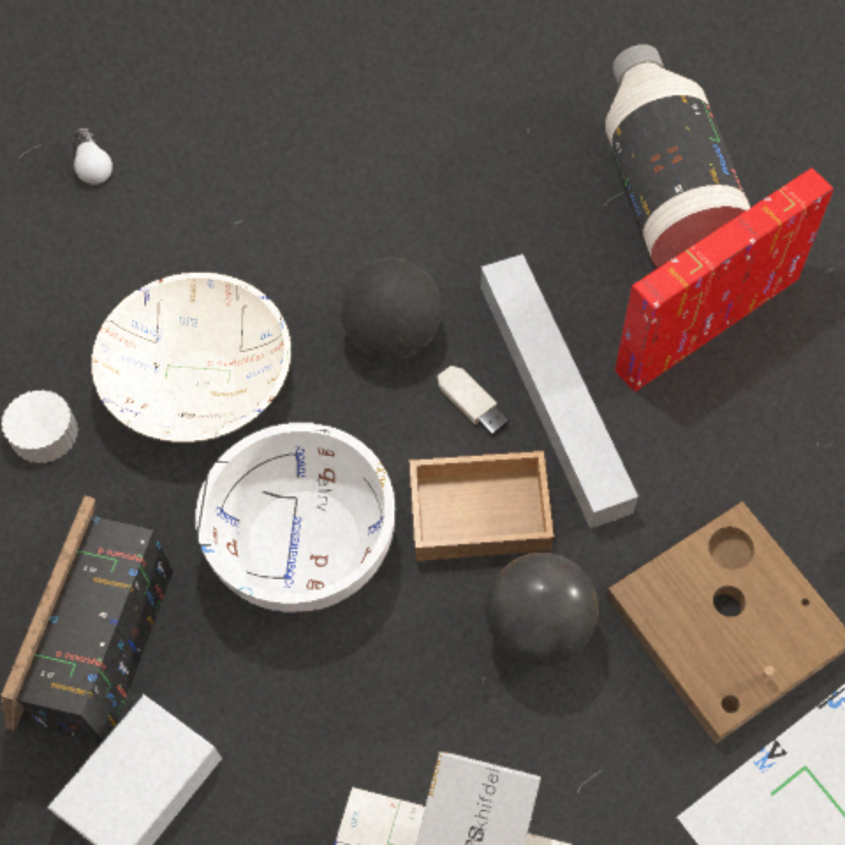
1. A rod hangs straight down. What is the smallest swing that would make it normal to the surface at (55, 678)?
0°
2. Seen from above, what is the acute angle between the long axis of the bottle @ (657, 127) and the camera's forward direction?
10°
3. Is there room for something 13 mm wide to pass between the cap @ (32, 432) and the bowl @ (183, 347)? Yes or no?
yes
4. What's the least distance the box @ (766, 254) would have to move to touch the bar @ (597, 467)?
26 mm
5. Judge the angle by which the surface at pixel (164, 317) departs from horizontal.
42°
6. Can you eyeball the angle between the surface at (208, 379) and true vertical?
90°
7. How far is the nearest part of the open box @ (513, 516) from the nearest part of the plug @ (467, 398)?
20 mm
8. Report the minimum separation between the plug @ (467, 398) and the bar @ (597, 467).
18 mm
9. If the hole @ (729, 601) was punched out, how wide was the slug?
18 mm
